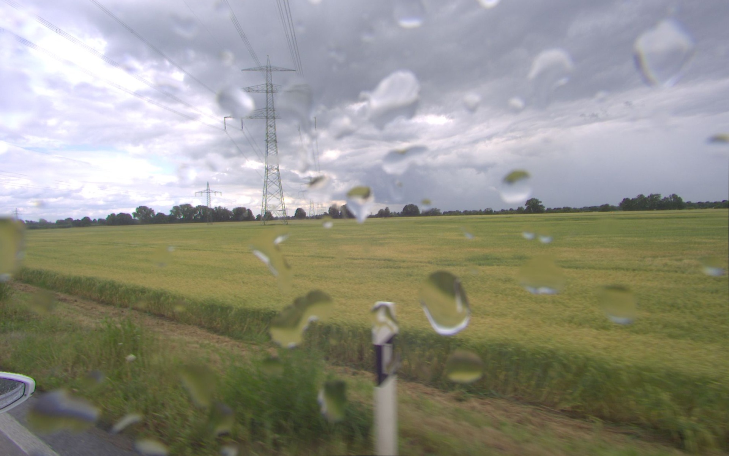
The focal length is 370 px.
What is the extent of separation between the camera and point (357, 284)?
1255cm

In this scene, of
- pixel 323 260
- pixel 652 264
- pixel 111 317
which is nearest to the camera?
pixel 111 317

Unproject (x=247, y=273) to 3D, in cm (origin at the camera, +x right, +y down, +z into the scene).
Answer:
(-496, 158, 1575)

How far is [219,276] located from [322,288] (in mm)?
5724

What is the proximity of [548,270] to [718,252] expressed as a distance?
547 inches

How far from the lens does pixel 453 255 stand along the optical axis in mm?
22237

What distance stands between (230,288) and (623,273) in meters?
14.2

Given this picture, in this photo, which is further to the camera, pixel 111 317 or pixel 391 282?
pixel 391 282

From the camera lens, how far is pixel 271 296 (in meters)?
10.2

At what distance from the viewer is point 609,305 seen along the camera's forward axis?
9.13 m

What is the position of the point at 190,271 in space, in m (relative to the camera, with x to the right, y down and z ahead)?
(-7.90, 1.58, 16.87)

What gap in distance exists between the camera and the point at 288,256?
78.5 ft

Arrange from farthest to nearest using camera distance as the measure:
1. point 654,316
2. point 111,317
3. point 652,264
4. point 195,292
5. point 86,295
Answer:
point 652,264 → point 86,295 → point 195,292 → point 111,317 → point 654,316

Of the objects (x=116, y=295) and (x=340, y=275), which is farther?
(x=340, y=275)

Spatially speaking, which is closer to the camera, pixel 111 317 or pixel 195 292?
pixel 111 317

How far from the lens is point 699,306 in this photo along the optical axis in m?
8.53

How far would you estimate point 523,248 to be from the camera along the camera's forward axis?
87.6 feet

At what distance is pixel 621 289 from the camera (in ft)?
36.2

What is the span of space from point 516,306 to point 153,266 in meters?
17.5

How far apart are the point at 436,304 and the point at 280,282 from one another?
5911mm

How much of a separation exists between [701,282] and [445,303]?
30.2ft

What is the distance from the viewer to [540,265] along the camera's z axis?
667 inches

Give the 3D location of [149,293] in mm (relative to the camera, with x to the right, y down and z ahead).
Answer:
(-6183, 1603, 10701)
